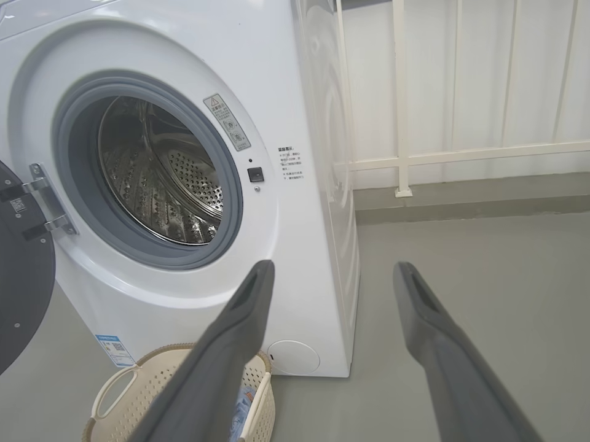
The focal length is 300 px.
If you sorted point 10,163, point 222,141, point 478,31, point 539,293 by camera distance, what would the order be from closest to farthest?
point 222,141 < point 10,163 < point 539,293 < point 478,31

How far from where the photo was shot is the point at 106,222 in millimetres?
616

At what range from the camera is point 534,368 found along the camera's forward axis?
1.819 ft

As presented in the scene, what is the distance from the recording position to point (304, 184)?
0.445 meters

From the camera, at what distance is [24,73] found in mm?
498

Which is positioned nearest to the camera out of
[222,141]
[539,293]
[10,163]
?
[222,141]

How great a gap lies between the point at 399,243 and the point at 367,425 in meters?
0.705

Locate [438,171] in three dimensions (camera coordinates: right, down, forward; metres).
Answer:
(0.669, -0.233, 1.386)

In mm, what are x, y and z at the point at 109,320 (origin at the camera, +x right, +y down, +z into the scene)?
(-415, 225, 697)

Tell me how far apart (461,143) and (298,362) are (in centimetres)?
111.3

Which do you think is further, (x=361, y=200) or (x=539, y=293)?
(x=361, y=200)

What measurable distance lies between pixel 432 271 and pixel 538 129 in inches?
30.10

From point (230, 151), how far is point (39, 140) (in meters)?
0.345

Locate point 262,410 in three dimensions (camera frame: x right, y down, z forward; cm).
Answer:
(-5.4, 30.7, 47.4)

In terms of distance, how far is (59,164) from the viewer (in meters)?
0.563

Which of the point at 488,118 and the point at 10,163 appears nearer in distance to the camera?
the point at 10,163

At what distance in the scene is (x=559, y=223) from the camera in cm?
100.7

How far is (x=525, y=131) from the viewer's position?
3.741 feet

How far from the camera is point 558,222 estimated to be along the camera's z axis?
1016 millimetres

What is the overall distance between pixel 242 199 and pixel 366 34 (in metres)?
1.001

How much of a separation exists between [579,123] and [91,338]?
6.241 ft

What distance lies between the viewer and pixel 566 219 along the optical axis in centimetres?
102.6

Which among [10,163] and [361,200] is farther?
[361,200]
